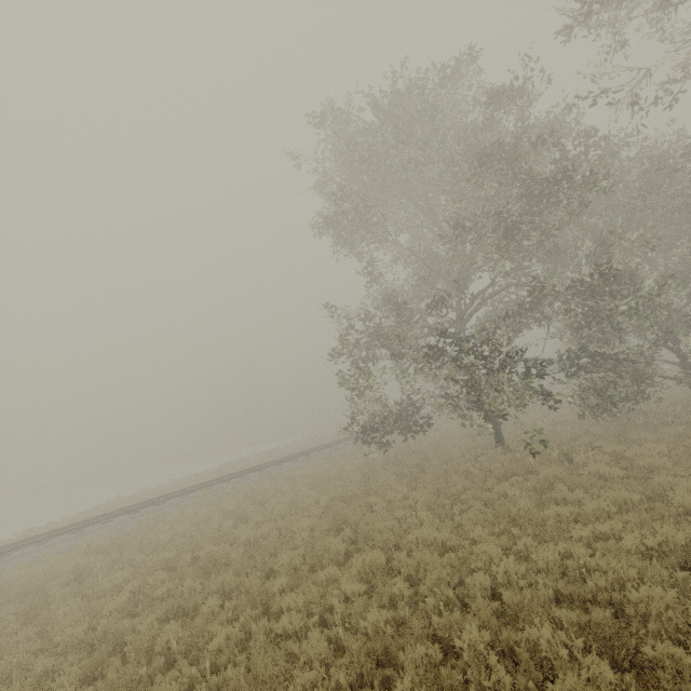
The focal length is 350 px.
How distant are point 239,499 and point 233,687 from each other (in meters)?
14.0

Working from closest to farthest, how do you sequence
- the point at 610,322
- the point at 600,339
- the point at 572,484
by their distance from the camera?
the point at 572,484, the point at 610,322, the point at 600,339

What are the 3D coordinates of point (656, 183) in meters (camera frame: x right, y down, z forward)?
(12.10, -6.31, 13.42)

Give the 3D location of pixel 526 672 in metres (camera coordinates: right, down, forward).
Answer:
(2.19, 3.95, 4.18)

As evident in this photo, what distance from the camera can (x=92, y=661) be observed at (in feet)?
20.4

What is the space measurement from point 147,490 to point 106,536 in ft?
40.7

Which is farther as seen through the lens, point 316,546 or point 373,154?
point 373,154

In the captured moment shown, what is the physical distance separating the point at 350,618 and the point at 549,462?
31.3ft

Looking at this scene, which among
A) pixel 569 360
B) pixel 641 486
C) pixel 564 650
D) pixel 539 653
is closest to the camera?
pixel 564 650

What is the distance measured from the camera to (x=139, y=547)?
40.1 ft

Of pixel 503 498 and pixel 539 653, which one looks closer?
pixel 539 653

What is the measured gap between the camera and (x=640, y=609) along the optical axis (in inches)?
176

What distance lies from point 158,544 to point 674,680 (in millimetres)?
13590

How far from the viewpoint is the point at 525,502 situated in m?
8.46

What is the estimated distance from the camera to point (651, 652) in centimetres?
384

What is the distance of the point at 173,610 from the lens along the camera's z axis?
25.3 feet

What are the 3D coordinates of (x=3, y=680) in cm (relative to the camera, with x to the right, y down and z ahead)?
(-627, 616, 634)

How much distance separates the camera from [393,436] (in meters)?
28.8

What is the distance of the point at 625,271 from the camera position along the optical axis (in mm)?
10852

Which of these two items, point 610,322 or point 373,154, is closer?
point 610,322

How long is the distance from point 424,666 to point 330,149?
17798mm

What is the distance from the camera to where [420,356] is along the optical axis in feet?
41.3

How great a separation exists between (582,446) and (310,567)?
35.1 ft
